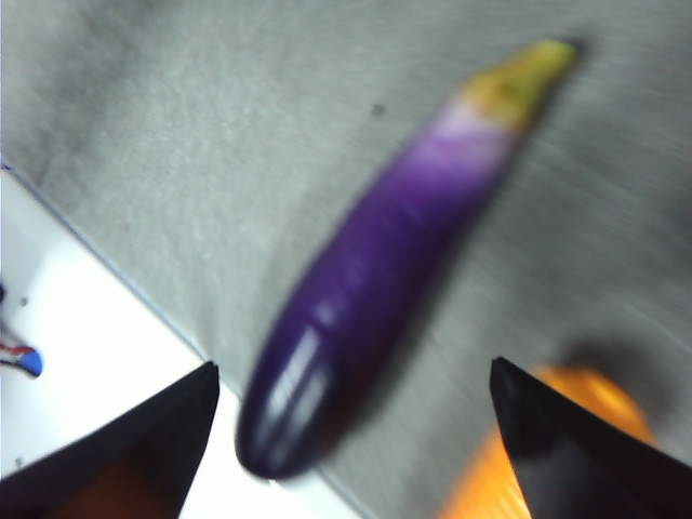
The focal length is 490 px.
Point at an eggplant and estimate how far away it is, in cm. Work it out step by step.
Position in the image: (380, 270)
Edges: (249, 469), (508, 62)
Size in the image = √((508 - 249)² + (469 - 62)²) = 482 px
True size ≈ 18.8 cm
Distance = focal length · true size / size in the image = 490 · 18.8 / 482 = 19.1 cm
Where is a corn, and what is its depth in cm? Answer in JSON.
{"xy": [489, 482], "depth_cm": 16.4}
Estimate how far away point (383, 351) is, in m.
0.201
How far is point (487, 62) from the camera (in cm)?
18.3
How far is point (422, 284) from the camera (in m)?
0.194
